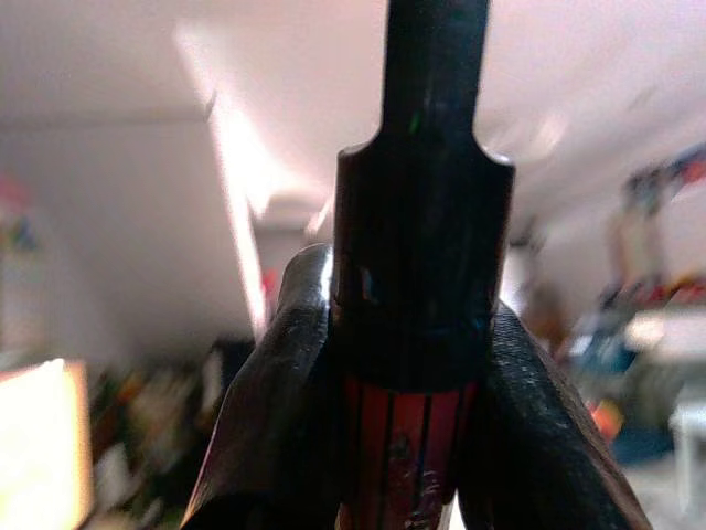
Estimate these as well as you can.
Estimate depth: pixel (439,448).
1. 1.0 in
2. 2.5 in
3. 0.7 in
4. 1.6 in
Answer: 2
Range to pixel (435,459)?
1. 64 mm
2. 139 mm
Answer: 1
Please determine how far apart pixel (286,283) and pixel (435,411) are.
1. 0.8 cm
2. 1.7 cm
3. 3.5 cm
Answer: 3
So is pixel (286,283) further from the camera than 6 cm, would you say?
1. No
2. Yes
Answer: 2
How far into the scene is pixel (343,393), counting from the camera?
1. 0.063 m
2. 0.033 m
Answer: 1
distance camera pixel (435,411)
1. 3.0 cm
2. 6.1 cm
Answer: 2
